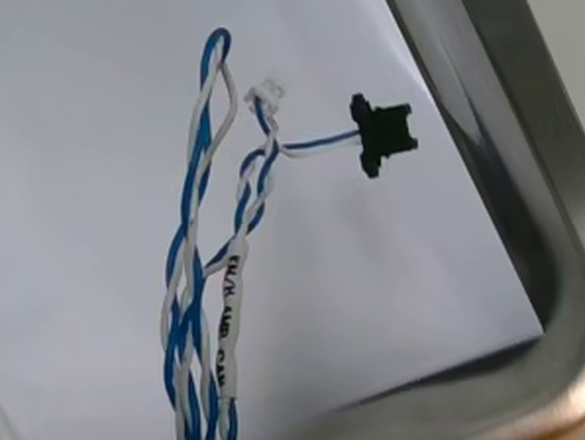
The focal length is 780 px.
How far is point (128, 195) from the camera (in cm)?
21.4
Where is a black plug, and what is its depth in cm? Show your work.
Position in the image: (379, 134)
Opposite edges: (359, 137), (407, 127)
Apparent size = √((407 − 359)² + (137 − 127)²) = 49 px
True size ≈ 1.2 cm
Depth = focal length × true size ÷ apparent size = 780 × 1.2 ÷ 49 = 19.1 cm
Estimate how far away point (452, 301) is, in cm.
20.3
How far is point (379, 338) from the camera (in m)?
0.210
